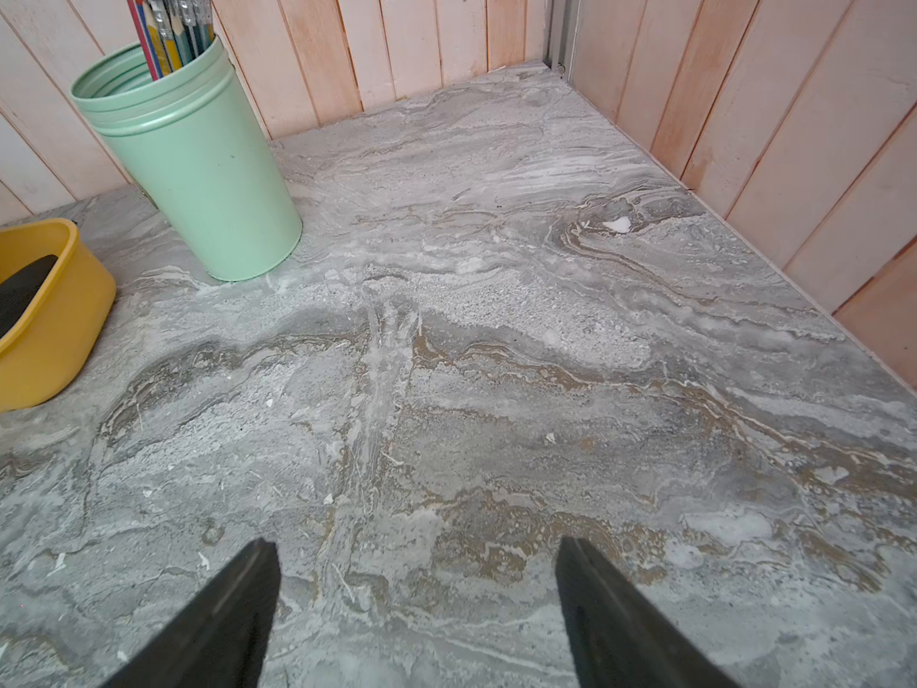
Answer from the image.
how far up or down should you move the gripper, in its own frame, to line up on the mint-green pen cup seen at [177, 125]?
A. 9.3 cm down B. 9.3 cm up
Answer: B.
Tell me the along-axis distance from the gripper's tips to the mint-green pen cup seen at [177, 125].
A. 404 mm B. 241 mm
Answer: B.
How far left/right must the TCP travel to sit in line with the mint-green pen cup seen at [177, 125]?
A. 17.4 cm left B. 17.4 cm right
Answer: A.
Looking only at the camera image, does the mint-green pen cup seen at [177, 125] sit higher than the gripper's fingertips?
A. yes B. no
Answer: A.
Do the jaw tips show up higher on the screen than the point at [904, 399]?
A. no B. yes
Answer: A.
